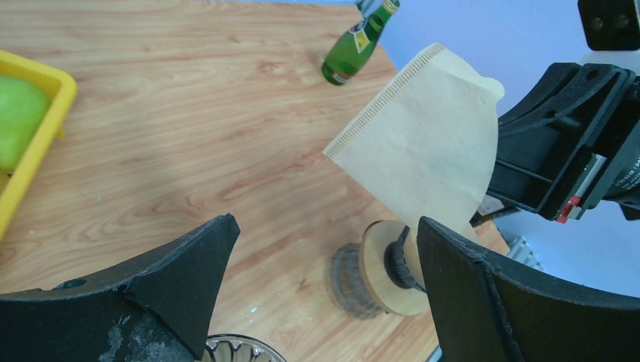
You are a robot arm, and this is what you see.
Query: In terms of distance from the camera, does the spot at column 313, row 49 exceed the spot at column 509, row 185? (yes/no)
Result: Yes
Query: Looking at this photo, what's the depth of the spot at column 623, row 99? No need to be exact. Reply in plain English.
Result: About 193 millimetres from the camera.
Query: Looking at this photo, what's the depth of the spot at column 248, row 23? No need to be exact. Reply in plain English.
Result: I'd say 599 millimetres.
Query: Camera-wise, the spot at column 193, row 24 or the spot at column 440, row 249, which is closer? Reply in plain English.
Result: It's the spot at column 440, row 249.
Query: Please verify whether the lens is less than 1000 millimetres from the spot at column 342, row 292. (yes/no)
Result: Yes
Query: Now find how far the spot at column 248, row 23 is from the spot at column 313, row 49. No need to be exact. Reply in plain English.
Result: Close to 137 millimetres.
